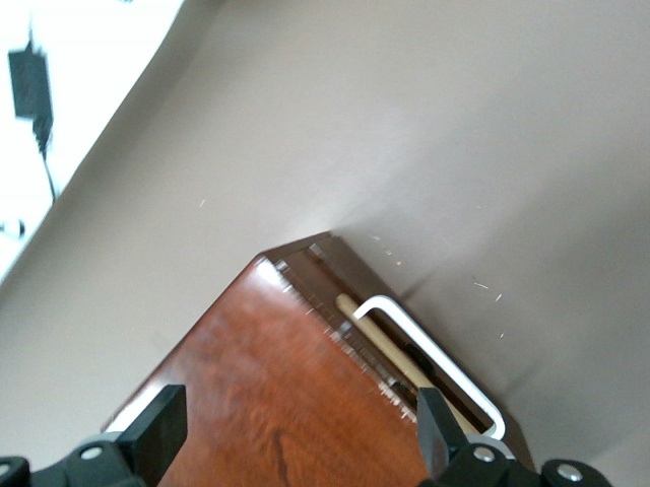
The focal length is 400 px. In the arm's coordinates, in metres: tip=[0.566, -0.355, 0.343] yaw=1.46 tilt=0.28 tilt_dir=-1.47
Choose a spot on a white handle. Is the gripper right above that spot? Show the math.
White handle: pixel (382, 303)
Where the gripper would land: (394, 257)
Gap right in the picture ≈ 0.007 m (as if seen from straight overhead; perspective puts the point's pixel left of the landing spot)
Gap up in the picture ≈ -0.015 m
Picture right, in the arm's axes = (cos(yaw), sin(yaw)) = (cos(1.46), sin(1.46)) = (0.111, 0.994)
Picture up, in the arm's axes = (-sin(yaw), cos(yaw)) = (-0.994, 0.111)
Move = gap right · picture right + gap up · picture up = 0.007 · (0.111, 0.994) + (-0.015) · (-0.994, 0.111) = (0.016, 0.005) m
New position = tip + move = (0.566, -0.355) + (0.016, 0.005) = (0.582, -0.350) m
Length of the move = √(0.016² + 0.005²) = 0.017 m
Lined up (within 0.02 m)? 0.017 < 0.02, so yes
